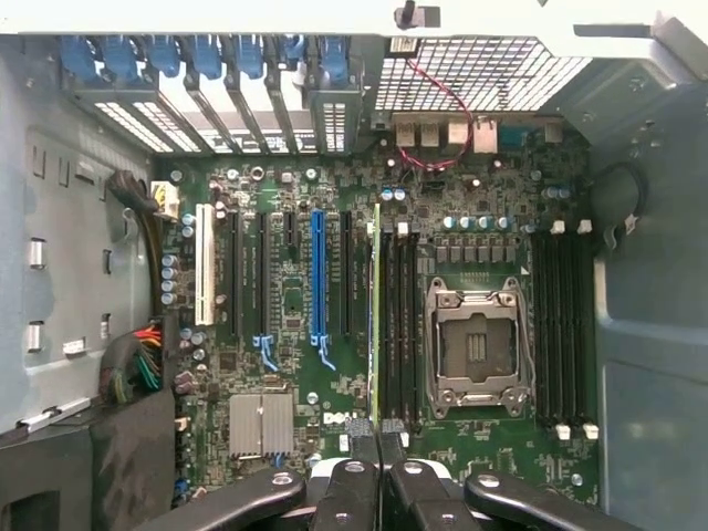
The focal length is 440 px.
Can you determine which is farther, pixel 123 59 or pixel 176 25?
pixel 123 59

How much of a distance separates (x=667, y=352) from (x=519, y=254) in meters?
0.113

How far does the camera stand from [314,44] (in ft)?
0.696

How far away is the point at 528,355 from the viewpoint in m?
0.319

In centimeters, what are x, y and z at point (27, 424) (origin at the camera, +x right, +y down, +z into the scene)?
(-14.4, 6.8, 19.0)

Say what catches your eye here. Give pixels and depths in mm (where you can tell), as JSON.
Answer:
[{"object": "ram", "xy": [375, 321]}, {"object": "processor socket", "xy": [478, 347], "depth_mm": 322}]

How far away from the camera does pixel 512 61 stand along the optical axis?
23.2 centimetres

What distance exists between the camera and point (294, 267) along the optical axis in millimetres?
324

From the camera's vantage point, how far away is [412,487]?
0.333 ft

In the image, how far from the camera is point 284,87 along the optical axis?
222mm

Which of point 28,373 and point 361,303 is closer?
point 28,373

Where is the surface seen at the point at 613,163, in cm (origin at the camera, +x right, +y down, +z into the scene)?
(18.1, -7.5, 29.9)

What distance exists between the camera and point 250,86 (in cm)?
22.1

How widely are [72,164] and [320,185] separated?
0.160 meters

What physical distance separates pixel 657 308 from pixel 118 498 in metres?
0.327

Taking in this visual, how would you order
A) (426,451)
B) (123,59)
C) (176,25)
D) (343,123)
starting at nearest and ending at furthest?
1. (176,25)
2. (123,59)
3. (343,123)
4. (426,451)

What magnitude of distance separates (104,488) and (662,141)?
359mm

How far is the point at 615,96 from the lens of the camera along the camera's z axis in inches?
9.39
